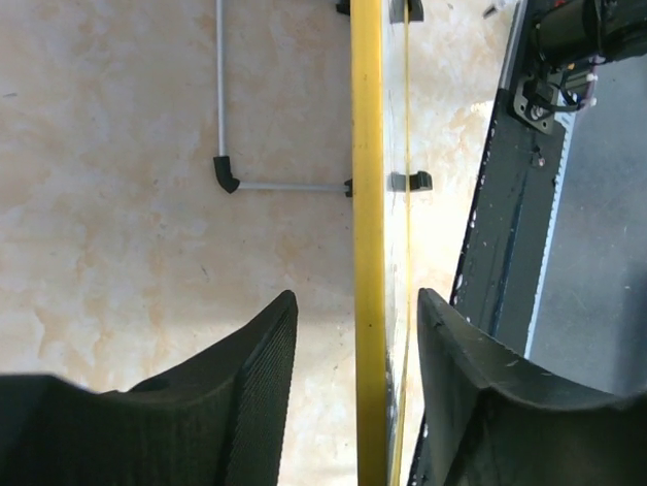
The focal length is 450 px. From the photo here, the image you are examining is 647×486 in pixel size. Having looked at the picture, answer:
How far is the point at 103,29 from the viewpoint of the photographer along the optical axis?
27.5 centimetres

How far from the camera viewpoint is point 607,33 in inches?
15.12

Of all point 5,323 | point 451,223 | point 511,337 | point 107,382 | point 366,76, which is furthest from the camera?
point 511,337

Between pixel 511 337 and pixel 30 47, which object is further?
pixel 511 337

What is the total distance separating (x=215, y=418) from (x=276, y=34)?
312 mm

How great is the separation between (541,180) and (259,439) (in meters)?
0.468

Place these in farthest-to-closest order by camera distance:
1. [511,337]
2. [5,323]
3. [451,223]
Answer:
[511,337] → [451,223] → [5,323]

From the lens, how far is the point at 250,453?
10.0 centimetres

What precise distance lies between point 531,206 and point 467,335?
1.385 feet

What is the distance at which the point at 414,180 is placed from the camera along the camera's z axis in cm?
35.5

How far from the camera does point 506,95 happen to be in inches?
17.81

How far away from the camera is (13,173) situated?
0.255 m

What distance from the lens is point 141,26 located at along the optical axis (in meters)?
0.285

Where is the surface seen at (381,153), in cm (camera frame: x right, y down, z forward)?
(1.2, -1.9, 9.1)

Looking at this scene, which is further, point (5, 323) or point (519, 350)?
point (519, 350)

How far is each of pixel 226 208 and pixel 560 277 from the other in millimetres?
396

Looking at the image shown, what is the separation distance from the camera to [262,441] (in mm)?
112

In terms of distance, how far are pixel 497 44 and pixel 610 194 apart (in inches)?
10.35

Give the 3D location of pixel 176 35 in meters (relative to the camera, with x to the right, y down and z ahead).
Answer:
(-0.095, -0.135, 0.295)

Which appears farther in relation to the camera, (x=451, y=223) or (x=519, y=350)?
(x=519, y=350)

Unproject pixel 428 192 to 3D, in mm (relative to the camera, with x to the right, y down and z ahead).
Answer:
(96, -46, 403)

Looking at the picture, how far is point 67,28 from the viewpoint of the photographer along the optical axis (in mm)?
266

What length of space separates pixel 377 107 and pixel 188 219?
0.763 ft
